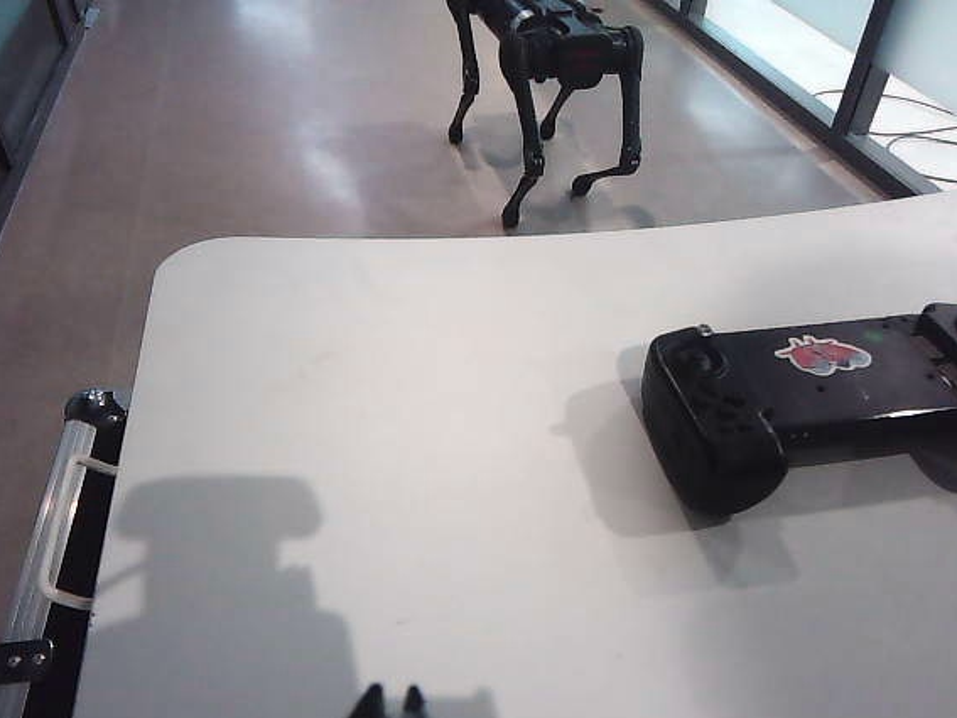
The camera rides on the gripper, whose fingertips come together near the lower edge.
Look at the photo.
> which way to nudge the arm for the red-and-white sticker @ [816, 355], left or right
right
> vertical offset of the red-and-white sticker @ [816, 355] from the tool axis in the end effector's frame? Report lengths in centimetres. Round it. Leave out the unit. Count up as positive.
-10
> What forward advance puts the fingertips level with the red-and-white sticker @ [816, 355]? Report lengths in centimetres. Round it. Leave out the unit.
32
